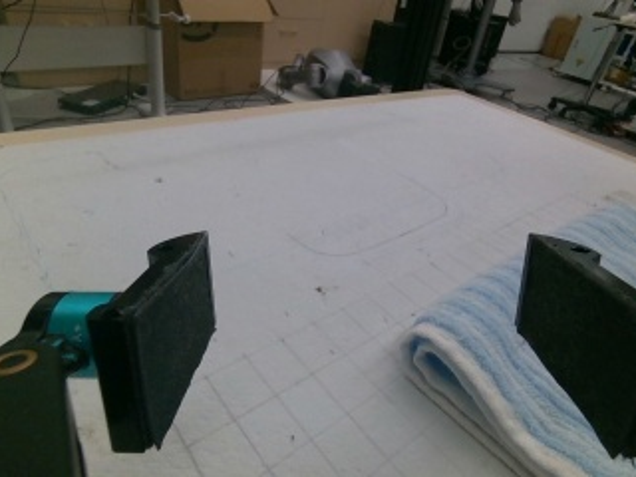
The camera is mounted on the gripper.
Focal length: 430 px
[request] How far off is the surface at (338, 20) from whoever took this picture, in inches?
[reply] about 115.5 inches
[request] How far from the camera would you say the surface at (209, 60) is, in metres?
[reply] about 2.311 metres
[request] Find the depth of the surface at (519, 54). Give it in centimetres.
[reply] about 422.5 centimetres
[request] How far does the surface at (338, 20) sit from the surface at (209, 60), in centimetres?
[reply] about 109.4 centimetres
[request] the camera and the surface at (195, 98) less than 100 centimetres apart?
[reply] no
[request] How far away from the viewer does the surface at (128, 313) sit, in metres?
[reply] about 0.065 metres
